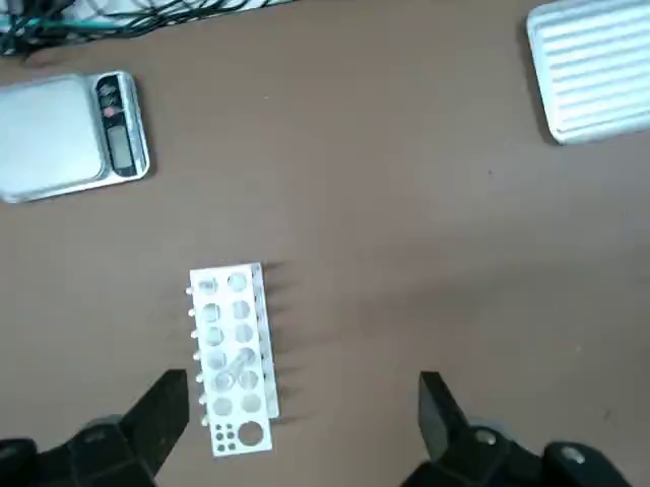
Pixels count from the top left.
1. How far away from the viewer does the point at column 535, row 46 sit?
Roughly 0.560 m.
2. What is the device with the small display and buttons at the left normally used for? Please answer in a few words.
Weighing items
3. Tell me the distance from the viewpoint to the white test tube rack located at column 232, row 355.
Estimated at 0.465 m.
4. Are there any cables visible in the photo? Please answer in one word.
Yes
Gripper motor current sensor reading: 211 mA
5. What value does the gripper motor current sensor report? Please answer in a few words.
211 mA
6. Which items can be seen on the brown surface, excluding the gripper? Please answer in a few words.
A digital scale, a white rack, a ridged white tray and dark cables
